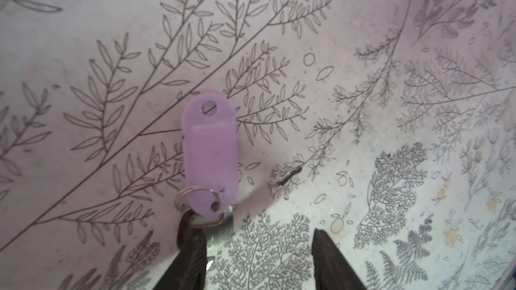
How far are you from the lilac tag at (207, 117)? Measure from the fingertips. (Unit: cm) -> 5 centimetres
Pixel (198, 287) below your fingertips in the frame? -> yes
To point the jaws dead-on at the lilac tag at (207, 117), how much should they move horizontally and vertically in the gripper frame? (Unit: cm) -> 2 centimetres left, 4 centimetres up
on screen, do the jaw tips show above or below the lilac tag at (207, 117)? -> below
